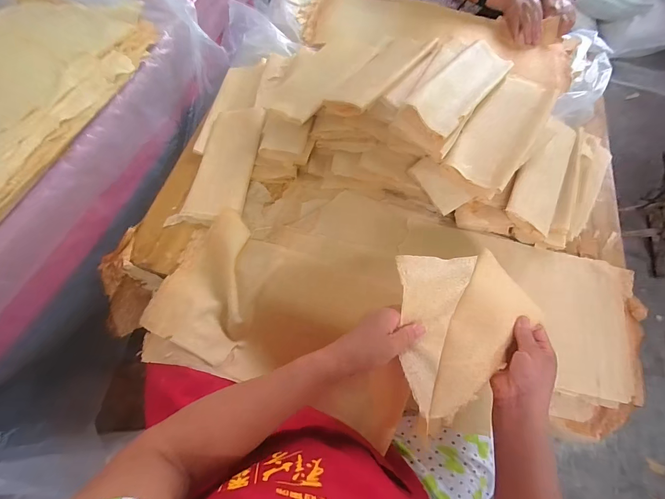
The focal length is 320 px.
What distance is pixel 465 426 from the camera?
51.4 cm

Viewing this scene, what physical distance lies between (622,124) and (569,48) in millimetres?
1162

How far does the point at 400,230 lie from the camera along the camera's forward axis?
635mm

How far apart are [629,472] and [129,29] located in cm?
176.4

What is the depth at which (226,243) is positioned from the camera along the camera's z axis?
1.984 feet

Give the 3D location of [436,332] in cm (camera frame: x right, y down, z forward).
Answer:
(14.2, 11.3, 43.1)

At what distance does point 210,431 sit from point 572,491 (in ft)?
3.861

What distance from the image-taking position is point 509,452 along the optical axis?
373mm

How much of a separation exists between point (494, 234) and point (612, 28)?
1851 millimetres

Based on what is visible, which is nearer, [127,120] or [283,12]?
[127,120]

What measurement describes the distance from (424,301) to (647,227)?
141.5cm

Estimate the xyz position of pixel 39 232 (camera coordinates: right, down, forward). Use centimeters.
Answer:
(-49.1, -2.8, 53.1)

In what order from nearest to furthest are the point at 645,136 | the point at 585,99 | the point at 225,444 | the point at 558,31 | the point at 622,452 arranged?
the point at 225,444, the point at 585,99, the point at 558,31, the point at 622,452, the point at 645,136

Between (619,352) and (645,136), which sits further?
(645,136)

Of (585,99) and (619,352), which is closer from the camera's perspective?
(619,352)

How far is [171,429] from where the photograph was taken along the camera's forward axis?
31.2cm

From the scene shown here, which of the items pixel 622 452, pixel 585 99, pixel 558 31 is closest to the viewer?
pixel 585 99

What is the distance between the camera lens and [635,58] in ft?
5.486

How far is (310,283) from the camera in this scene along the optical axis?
596 mm

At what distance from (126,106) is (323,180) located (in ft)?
1.362

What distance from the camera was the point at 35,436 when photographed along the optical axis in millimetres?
632

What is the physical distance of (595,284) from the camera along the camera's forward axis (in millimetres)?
625

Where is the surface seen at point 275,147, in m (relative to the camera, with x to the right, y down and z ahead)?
(-0.119, -0.213, 0.662)
